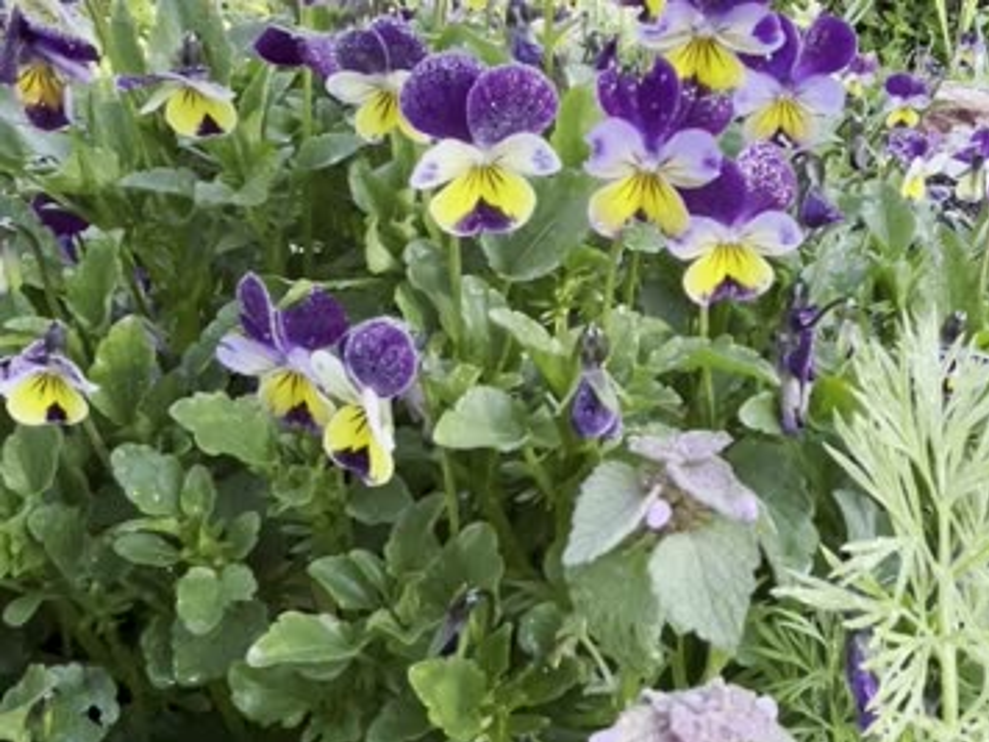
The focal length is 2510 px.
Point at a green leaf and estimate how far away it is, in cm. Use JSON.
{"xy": [707, 579], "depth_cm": 43.8}
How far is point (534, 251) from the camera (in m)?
0.501
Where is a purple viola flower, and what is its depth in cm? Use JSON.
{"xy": [648, 151], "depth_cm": 47.4}
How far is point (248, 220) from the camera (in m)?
0.537
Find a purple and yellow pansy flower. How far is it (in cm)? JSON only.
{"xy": [481, 140], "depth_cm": 47.1}
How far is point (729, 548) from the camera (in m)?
0.442
